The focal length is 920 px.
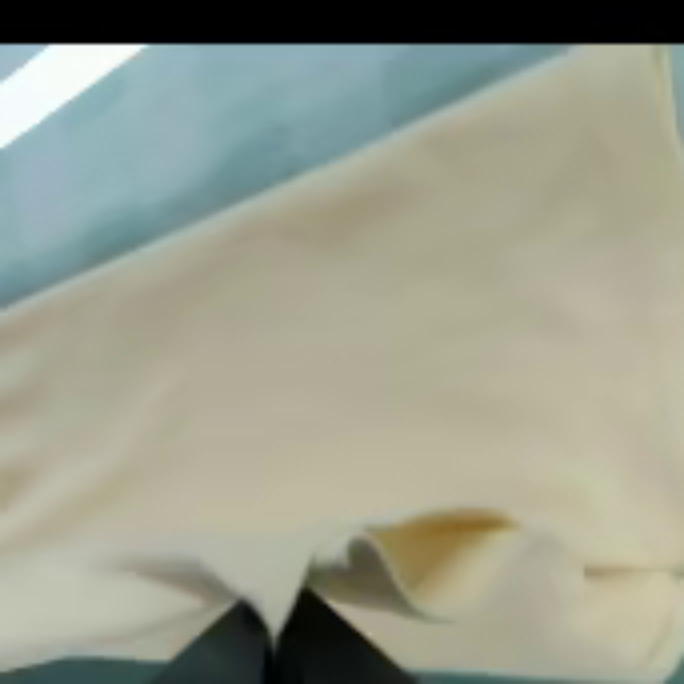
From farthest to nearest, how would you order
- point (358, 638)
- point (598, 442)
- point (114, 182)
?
point (114, 182), point (598, 442), point (358, 638)

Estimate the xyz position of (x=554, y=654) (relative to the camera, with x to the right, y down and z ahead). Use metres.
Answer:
(0.062, 0.091, 0.265)

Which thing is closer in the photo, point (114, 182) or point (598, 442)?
point (598, 442)

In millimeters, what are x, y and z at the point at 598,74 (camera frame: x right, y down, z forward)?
(72, -76, 277)

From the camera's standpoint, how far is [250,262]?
12.79 inches

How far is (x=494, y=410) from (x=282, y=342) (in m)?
0.079

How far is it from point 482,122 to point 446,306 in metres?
0.057

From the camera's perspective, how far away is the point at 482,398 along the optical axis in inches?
11.34

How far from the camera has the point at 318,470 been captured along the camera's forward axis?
31.1cm

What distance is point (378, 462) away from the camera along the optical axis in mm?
302

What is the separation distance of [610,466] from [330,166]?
0.134 meters

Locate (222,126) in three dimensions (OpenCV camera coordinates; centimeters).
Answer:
(-4.6, -8.2, 35.7)

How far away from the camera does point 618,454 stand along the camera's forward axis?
268 mm

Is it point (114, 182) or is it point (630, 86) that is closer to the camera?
point (630, 86)

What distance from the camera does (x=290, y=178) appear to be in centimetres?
33.5

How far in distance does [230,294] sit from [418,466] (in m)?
0.093

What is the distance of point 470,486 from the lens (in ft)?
0.933

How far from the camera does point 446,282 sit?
29.7cm

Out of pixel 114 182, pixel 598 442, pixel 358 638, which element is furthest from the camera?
pixel 114 182

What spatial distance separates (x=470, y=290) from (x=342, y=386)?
5.3 cm

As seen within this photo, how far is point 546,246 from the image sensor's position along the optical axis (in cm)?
28.4

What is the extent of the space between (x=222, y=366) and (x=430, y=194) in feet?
0.311
